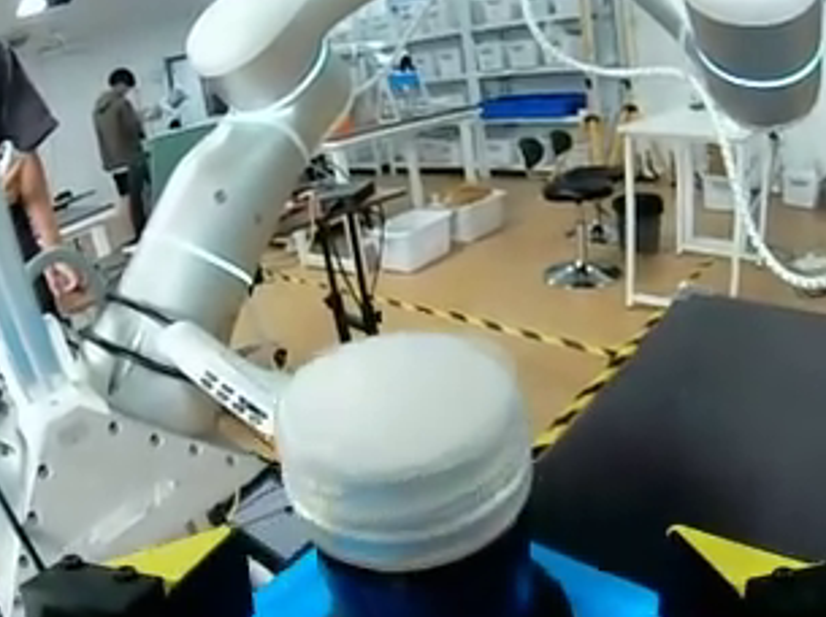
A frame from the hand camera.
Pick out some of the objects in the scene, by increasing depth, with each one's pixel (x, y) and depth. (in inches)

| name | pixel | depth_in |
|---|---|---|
| white table | [90, 225] | 75.1 |
| black stool | [583, 188] | 95.7 |
| white storage bin | [415, 239] | 112.6 |
| white storage bin | [716, 190] | 120.6 |
| white storage bin | [483, 217] | 127.7 |
| white storage bin | [800, 188] | 134.2 |
| white storage bin | [521, 55] | 159.9 |
| white storage bin | [429, 150] | 181.5 |

